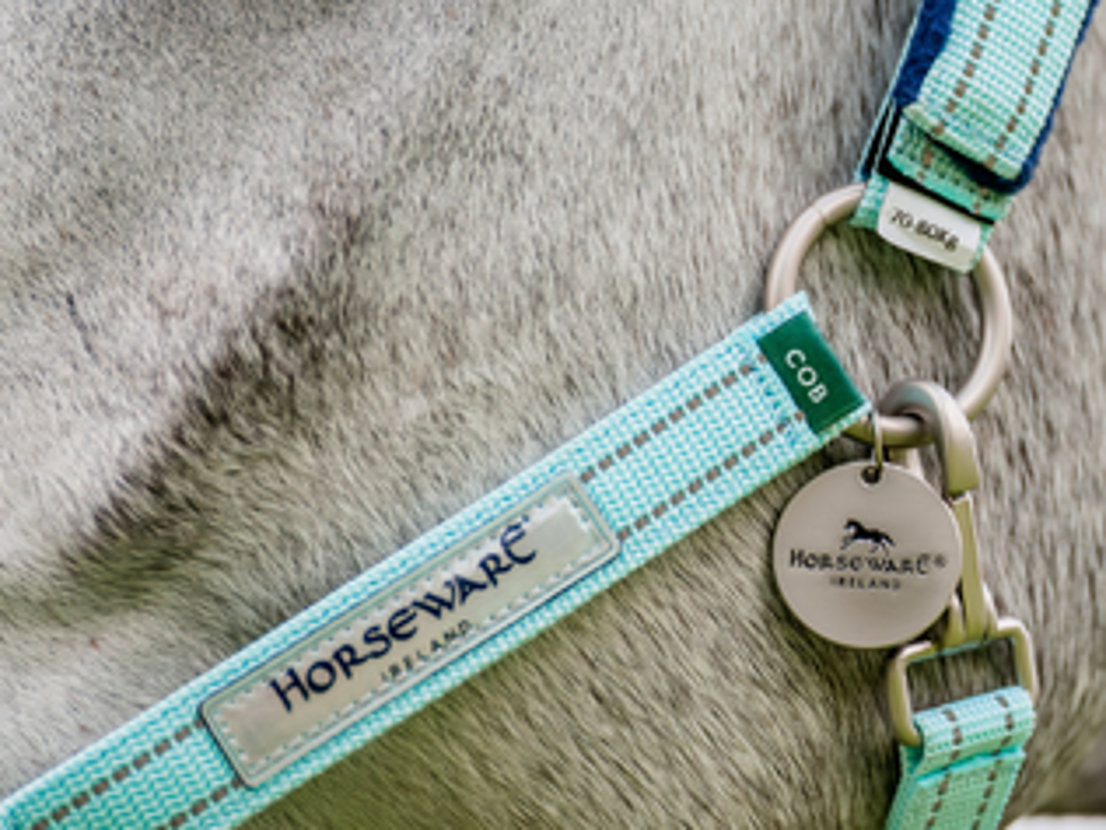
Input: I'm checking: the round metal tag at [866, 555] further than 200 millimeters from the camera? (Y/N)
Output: Y
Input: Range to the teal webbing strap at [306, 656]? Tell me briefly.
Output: About 452 millimeters.
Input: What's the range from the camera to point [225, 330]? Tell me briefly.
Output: Depth: 451 millimeters.
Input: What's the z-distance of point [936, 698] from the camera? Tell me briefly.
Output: 477 millimeters, roughly.
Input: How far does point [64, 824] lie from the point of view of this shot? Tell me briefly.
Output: Around 444 millimeters.
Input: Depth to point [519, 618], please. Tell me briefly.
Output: The camera is 457 millimeters from point [519, 618].
